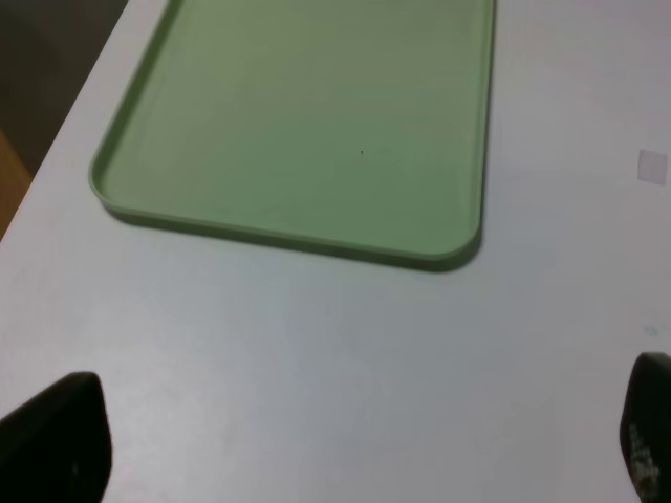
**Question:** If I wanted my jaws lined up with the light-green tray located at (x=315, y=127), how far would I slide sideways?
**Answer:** 2.0 cm left

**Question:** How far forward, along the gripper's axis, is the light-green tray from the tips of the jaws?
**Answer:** 35.0 cm

